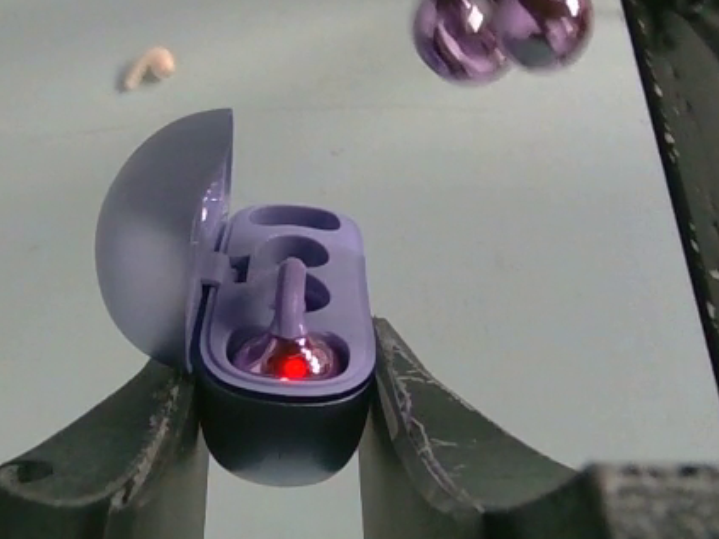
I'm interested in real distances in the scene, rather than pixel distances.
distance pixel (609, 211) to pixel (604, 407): 0.108 m
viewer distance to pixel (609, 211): 0.409 m
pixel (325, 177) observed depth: 0.401 m
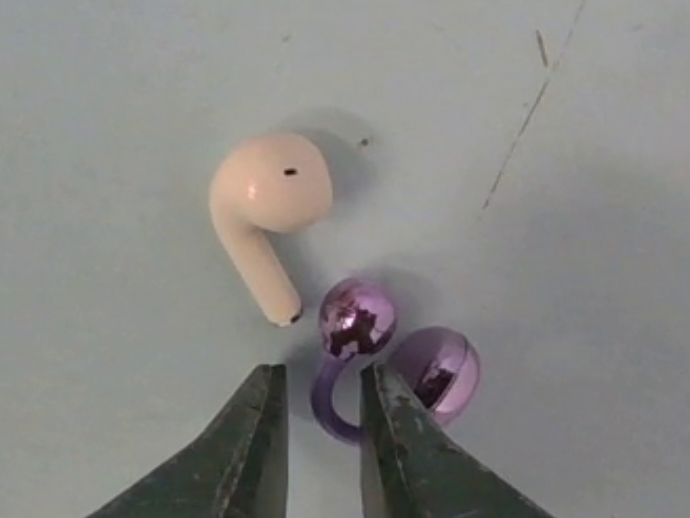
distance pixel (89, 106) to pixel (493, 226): 0.071 m
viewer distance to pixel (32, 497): 0.141 m
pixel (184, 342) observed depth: 0.143 m
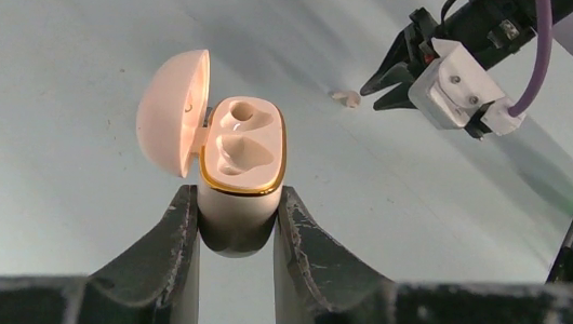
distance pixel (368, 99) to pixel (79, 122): 0.310 m
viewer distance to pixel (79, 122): 0.390 m
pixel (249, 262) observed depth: 0.087 m
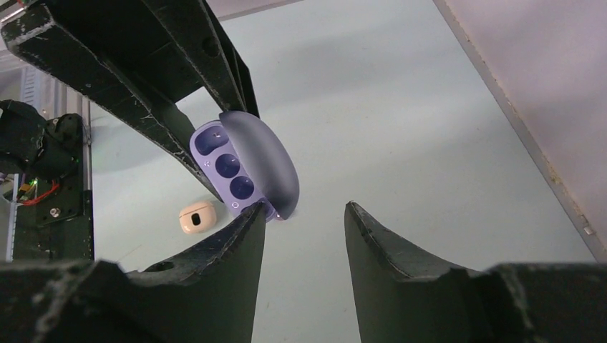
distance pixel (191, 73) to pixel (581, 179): 0.548 m
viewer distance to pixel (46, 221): 0.485 m
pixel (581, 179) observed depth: 0.447 m
